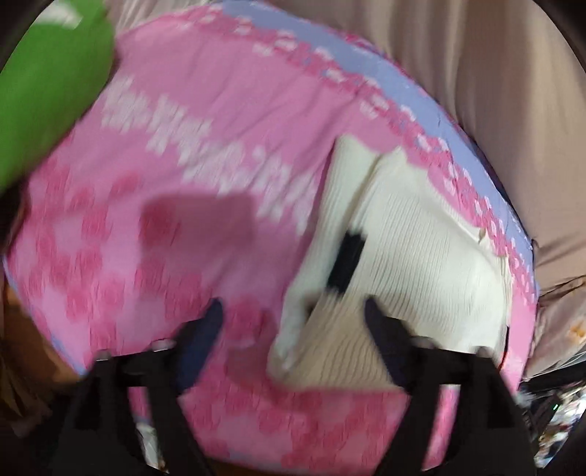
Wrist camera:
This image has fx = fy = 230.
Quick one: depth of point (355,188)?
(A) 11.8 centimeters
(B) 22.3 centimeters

B

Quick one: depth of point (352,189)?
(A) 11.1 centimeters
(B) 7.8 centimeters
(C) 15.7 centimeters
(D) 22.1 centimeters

D

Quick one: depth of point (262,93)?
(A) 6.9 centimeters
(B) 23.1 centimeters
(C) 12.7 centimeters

B

